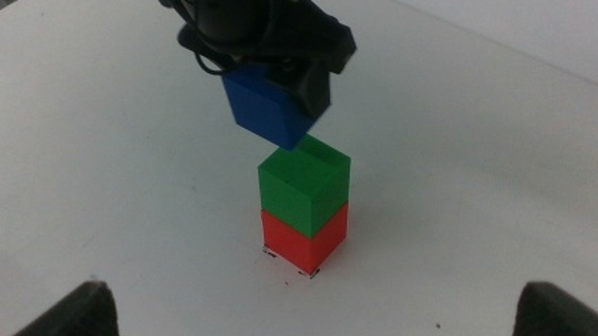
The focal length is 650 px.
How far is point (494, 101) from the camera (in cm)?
66.0
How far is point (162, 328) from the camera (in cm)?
49.3
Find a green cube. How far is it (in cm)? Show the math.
Location: (303, 174)
Endpoints: (267, 158), (342, 206)
Size in pixels = √((342 − 267)² + (206 − 158)²) = 89 px
True size ≈ 7.0 cm
Depth = focal length × true size ÷ size in pixels = 650 × 7.0 ÷ 89 = 51.1 cm
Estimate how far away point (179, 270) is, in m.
0.527
